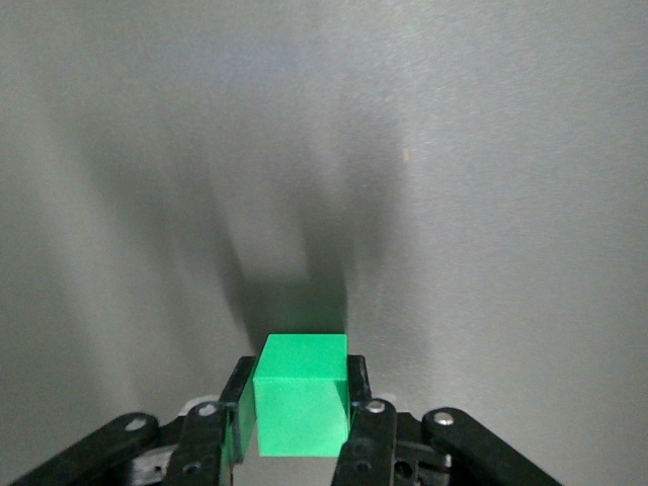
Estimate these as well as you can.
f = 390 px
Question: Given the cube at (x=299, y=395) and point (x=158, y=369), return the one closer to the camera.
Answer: the cube at (x=299, y=395)

